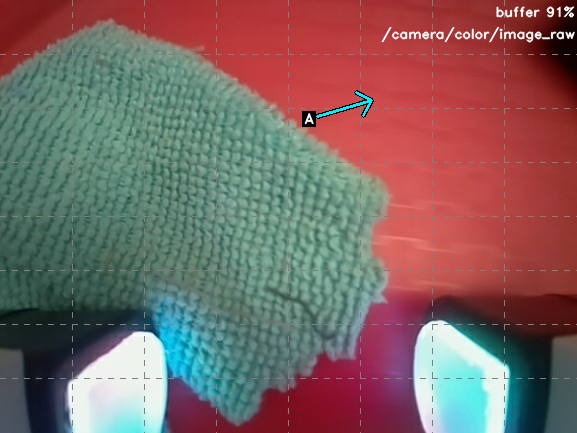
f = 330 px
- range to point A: 9.3 centimetres
